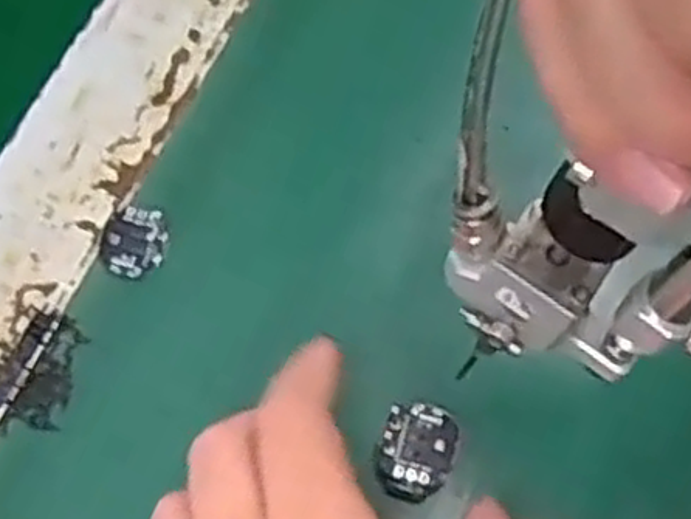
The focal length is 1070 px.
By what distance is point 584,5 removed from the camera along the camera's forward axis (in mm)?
163

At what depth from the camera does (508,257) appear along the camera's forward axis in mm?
246

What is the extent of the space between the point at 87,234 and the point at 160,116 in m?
0.049

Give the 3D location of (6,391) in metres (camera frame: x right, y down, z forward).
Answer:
(-0.109, 0.042, 0.345)

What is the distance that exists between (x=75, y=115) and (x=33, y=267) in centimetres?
5.7

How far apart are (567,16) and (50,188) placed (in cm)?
24.6

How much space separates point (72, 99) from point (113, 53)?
2.2 centimetres

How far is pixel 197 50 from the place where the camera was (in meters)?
0.391

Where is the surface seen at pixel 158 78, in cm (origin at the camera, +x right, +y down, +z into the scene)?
(-6.6, -6.4, 38.7)

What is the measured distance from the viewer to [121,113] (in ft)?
1.253

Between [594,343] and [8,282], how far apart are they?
0.661 feet

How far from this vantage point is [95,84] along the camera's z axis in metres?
0.386

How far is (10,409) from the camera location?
0.345 meters

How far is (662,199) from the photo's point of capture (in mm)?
174

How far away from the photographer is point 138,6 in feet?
1.301

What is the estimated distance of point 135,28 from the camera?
39.2 centimetres

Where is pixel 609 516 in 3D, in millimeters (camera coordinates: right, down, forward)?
(90, 87, 357)
